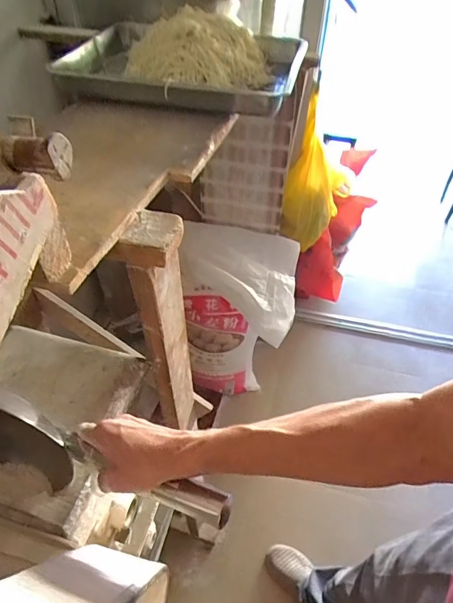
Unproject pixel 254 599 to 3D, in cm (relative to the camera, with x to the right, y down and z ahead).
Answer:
(8.1, 87.3, 115.3)

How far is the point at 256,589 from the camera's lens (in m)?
1.169

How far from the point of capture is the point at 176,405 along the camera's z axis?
0.766m

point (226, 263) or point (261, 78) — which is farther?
point (226, 263)

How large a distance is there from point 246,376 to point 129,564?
1149mm

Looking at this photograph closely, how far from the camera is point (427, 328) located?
1.890 metres

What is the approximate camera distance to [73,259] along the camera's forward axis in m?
0.481

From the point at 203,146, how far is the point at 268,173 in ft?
1.967

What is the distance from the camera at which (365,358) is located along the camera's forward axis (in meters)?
1.732

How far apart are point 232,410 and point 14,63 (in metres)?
1.382

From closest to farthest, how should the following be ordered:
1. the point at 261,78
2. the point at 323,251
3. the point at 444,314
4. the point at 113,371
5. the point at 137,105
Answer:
the point at 113,371, the point at 137,105, the point at 261,78, the point at 323,251, the point at 444,314

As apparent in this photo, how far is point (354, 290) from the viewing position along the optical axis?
2.044 metres

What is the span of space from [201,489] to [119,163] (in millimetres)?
536

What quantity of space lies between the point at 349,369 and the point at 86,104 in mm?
1338

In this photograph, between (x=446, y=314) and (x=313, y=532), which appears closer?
(x=313, y=532)

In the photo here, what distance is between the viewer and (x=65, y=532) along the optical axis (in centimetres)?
48.6

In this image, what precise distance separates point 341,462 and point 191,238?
0.991 m

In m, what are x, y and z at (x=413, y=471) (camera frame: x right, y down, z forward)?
(0.181, 0.165, 0.395)

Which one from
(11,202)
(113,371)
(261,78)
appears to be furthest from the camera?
(261,78)

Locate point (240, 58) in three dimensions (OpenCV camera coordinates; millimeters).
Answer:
(28, -521, 932)

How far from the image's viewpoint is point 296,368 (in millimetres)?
1653

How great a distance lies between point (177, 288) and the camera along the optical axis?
0.660 m

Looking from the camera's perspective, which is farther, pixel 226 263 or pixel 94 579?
pixel 226 263
